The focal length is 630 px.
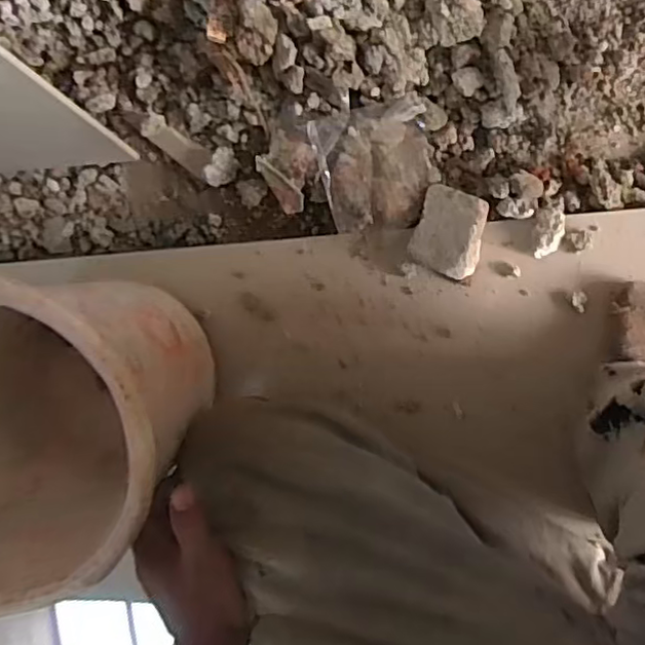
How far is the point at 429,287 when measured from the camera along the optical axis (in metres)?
0.583

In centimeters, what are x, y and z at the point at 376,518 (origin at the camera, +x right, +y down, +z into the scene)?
(4.5, 14.0, 48.5)

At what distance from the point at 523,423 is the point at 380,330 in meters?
0.164

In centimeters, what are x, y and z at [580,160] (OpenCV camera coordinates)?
(23.9, -14.9, 53.2)

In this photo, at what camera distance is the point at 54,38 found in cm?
67.6

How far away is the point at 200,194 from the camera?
66.6cm

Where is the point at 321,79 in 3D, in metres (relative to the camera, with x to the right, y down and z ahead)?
(0.001, -0.219, 0.550)

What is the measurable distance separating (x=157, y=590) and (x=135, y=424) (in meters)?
0.132

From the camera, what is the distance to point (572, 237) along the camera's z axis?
1.718ft

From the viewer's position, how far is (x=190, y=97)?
629 mm

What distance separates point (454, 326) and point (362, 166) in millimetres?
172

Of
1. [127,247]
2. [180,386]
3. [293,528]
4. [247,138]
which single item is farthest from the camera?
[127,247]

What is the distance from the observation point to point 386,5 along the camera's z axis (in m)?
0.516

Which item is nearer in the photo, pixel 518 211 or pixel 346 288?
pixel 518 211

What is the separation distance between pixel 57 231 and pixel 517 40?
50.7cm

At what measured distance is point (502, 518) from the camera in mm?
608

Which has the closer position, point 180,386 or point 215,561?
point 215,561

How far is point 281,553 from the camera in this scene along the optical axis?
49.0cm

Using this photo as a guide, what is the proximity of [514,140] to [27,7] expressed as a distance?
503mm

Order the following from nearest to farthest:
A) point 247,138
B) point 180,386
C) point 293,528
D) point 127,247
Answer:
1. point 293,528
2. point 180,386
3. point 247,138
4. point 127,247

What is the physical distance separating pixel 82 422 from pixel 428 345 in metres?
0.348

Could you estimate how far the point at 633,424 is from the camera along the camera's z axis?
0.432 meters

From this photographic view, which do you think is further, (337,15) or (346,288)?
(346,288)
